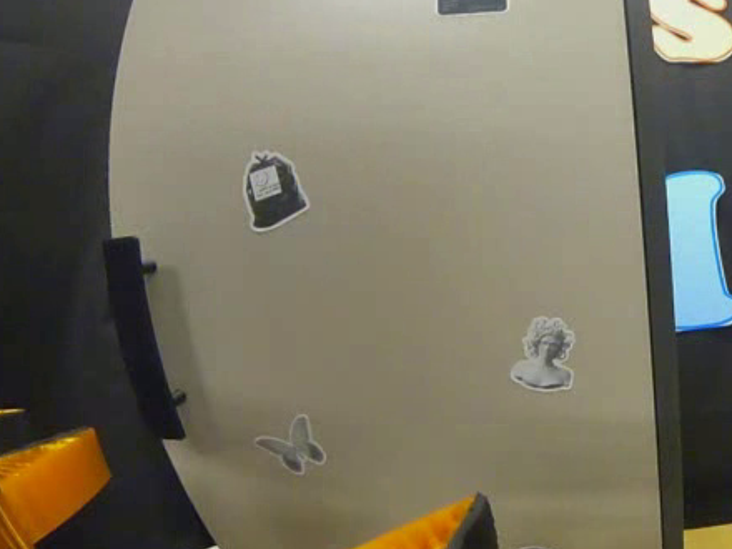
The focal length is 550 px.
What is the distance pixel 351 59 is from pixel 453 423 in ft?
0.86

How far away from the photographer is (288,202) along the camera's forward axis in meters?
0.33

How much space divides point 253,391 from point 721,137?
0.88m

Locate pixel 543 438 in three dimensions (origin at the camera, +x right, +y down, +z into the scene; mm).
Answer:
(104, 118, 308)

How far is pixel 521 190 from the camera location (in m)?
0.29

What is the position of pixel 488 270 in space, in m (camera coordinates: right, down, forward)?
(0.071, -0.003, 0.303)

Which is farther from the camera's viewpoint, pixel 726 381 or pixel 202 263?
pixel 726 381

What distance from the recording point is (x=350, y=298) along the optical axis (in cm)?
32.7

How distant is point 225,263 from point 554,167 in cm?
21.9

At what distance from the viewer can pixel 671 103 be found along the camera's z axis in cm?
79.8

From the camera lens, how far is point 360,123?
312mm

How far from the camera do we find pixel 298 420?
34.9 centimetres

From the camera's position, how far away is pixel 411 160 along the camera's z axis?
307mm

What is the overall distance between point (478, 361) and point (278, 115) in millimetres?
212

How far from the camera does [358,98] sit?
0.31 m

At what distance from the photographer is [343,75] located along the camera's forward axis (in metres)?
0.31

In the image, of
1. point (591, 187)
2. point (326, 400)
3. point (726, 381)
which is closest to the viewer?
point (591, 187)

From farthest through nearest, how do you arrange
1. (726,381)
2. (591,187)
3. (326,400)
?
(726,381)
(326,400)
(591,187)

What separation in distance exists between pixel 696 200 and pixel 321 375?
725 mm

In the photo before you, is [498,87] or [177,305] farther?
[177,305]

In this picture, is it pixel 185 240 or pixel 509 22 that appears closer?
pixel 509 22

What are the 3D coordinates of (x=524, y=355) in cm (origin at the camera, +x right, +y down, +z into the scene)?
(9.3, 5.5, 30.4)

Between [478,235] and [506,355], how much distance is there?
0.08m
